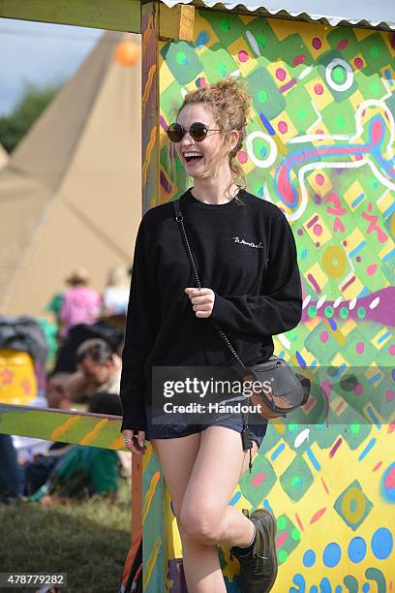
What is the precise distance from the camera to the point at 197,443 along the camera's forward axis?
10.6 ft

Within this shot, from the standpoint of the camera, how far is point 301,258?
390 cm

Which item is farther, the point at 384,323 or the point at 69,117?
the point at 69,117

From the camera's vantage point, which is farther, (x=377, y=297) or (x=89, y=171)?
(x=89, y=171)

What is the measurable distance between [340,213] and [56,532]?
253cm

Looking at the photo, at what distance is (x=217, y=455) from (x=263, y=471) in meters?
0.77

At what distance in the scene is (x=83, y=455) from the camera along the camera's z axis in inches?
241

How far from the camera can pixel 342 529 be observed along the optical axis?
398cm

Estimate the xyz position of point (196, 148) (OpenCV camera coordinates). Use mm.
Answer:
(-5, -489, 3260)

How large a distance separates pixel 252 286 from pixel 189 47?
3.31ft

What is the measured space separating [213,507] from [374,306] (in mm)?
1343

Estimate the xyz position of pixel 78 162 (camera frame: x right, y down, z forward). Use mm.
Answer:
(-2027, -2291, 16812)

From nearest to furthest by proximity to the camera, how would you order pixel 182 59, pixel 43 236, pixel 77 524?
pixel 182 59
pixel 77 524
pixel 43 236

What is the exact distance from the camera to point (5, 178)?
17703mm

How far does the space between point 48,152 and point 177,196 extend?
46.9ft

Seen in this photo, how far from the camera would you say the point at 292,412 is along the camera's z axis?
3.87 m

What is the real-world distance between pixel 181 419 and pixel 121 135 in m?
14.0

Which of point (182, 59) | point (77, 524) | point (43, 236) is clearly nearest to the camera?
point (182, 59)

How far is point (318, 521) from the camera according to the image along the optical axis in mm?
3928

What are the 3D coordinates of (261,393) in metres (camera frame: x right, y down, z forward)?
(0.21, 0.32, 3.26)

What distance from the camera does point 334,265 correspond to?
3973 millimetres

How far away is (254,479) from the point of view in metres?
3.80

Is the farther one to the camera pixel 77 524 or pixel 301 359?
pixel 77 524
